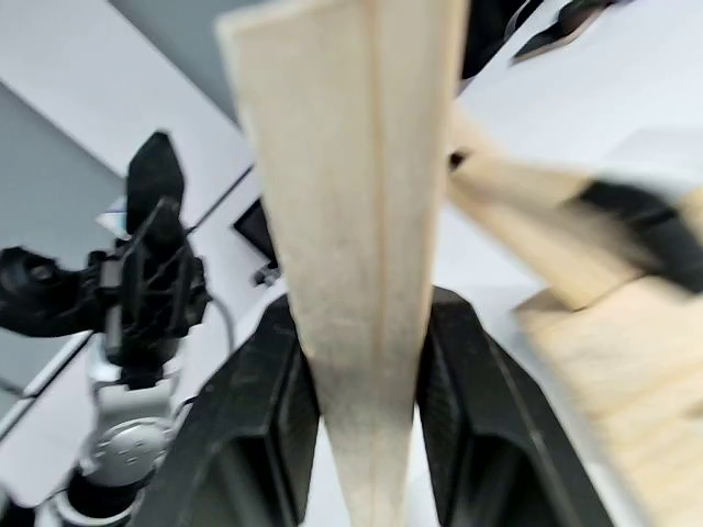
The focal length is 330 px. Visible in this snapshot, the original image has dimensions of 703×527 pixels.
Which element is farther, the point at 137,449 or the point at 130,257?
the point at 137,449

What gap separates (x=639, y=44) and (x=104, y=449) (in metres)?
0.67

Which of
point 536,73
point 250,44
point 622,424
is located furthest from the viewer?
point 536,73

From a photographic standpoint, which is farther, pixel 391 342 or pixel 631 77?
pixel 631 77

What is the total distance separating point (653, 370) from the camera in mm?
164

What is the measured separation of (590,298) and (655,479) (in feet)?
0.30

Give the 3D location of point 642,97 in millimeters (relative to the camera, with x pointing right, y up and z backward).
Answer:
(278, 179, -320)

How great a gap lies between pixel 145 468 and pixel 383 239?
1.015ft

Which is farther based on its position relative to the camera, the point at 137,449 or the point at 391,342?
the point at 137,449

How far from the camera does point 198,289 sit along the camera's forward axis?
0.677ft

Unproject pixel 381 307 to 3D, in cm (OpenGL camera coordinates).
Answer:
(0.4, -0.5, -5.8)

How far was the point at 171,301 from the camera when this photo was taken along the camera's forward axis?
0.19 meters

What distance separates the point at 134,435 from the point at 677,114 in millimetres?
506

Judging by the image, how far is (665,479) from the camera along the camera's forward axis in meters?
0.15

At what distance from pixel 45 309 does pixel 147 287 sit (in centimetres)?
4.8

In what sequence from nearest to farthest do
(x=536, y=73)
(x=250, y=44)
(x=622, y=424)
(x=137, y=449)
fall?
(x=250, y=44)
(x=622, y=424)
(x=137, y=449)
(x=536, y=73)

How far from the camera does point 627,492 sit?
6.05 inches

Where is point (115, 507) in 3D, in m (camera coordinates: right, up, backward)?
(-0.194, -0.183, -0.266)

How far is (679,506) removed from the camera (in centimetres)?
13.8

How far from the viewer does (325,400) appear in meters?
0.07

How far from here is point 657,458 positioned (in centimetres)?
15.4

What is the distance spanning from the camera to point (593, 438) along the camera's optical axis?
0.18 metres
